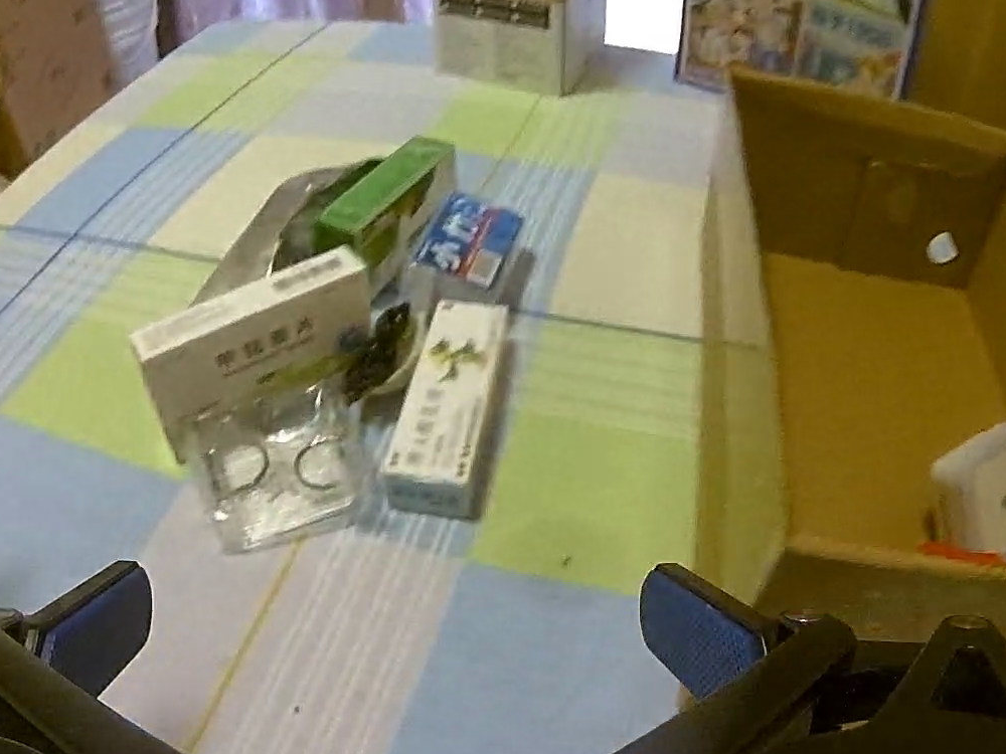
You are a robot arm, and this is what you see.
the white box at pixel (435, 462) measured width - 0.04 m
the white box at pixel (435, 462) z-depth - 0.34 m
